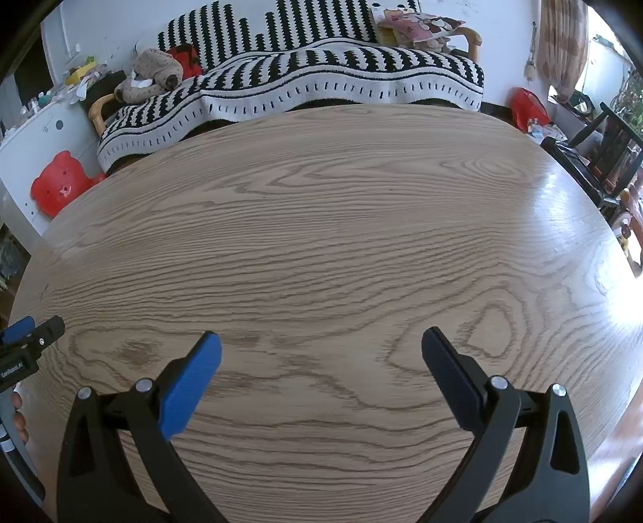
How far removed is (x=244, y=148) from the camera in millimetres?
298

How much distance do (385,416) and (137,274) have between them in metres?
0.242

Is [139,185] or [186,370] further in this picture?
[139,185]

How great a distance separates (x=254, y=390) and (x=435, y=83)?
98.4cm

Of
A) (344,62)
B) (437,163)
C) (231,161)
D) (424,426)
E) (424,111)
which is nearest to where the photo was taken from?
(424,426)

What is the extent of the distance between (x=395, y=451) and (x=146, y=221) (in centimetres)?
32.5

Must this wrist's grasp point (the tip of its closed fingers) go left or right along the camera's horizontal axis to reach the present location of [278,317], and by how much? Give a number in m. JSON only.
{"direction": "left", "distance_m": 0.030}

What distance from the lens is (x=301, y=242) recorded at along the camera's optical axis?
0.628 feet

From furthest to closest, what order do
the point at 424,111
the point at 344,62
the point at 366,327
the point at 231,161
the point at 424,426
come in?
the point at 344,62, the point at 424,111, the point at 231,161, the point at 366,327, the point at 424,426

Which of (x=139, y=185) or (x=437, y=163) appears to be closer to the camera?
(x=437, y=163)

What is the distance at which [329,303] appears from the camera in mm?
160

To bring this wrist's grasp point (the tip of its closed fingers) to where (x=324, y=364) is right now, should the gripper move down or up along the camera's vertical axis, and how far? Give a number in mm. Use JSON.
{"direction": "down", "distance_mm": 22}

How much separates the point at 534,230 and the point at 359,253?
18.3 centimetres

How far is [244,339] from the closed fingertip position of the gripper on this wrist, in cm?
5.8

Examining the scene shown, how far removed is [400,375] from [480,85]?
3.509ft

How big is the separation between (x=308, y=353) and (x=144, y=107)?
1.110 meters

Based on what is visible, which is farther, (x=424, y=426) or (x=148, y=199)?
(x=148, y=199)

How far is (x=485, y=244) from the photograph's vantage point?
6.80 inches

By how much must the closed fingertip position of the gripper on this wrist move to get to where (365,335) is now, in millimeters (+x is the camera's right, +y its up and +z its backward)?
(25, -7, -16)

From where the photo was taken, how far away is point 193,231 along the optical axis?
0.701ft

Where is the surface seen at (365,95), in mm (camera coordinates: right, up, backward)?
(145, 574, -687)

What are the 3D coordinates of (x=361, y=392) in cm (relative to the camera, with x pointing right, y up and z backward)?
(2.2, -7.3, -12.6)

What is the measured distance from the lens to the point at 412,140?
0.889 ft

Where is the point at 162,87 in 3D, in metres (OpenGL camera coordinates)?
(-0.690, 0.757, -0.680)

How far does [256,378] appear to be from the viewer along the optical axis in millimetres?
135

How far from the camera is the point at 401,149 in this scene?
259mm

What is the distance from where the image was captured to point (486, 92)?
3.949 ft
